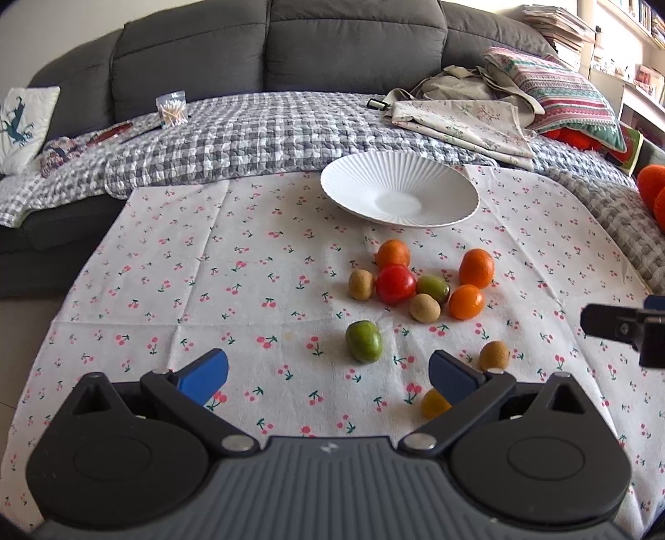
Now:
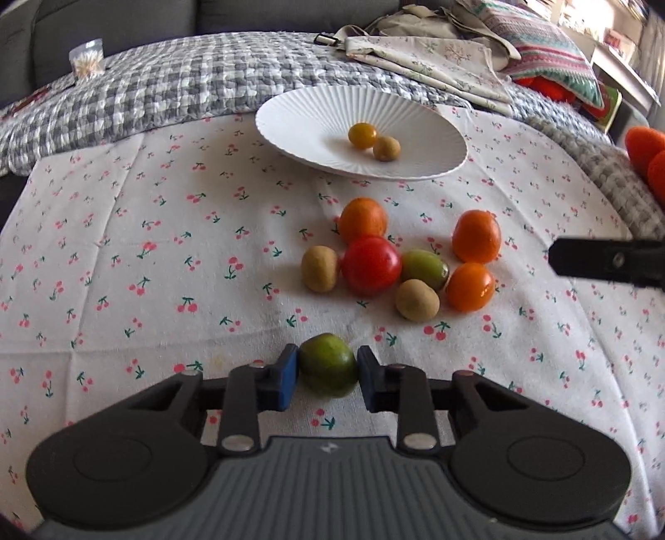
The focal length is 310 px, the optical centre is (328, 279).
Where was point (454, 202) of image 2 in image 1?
[467, 244]
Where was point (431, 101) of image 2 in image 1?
[461, 161]
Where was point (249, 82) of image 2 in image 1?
[314, 146]
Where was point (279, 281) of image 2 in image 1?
[333, 292]
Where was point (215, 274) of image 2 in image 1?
[289, 285]
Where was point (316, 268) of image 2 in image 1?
[357, 283]
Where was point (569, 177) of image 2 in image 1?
[577, 221]
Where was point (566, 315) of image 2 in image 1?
[550, 329]
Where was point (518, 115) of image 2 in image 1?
[540, 168]
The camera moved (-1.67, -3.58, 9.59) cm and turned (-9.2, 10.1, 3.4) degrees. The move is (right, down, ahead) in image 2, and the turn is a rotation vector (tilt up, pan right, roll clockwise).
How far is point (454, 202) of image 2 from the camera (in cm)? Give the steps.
Same point in image 1: (467, 244)
Lens distortion: too large to triangulate
Depth ≈ 27.4 cm
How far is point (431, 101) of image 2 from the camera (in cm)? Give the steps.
Same point in image 1: (461, 161)
Lens distortion: too large to triangulate
Depth ≈ 39.3 cm
